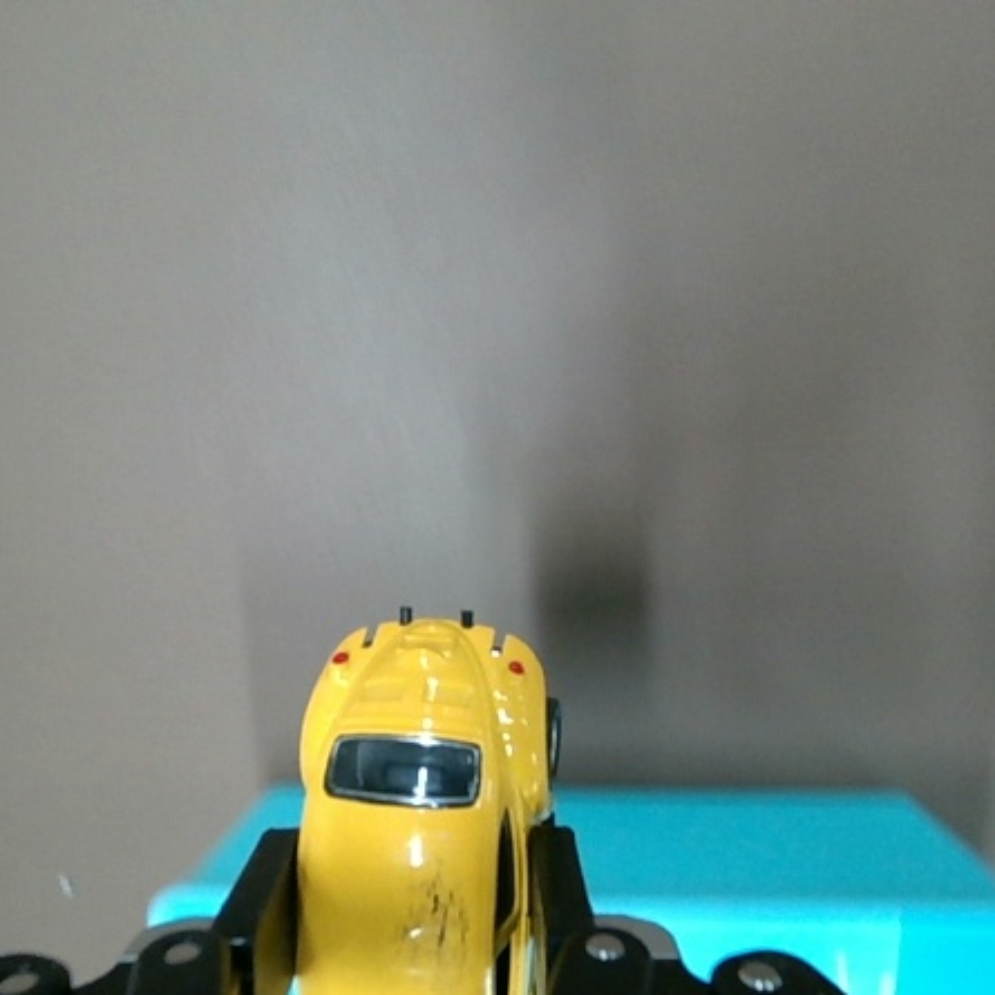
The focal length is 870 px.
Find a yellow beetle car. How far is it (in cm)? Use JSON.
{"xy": [430, 721], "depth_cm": 14.9}
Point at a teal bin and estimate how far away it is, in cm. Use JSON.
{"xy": [853, 884], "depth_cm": 29.2}
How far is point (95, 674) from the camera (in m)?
0.378
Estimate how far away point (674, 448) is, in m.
0.341
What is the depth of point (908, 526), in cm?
34.1
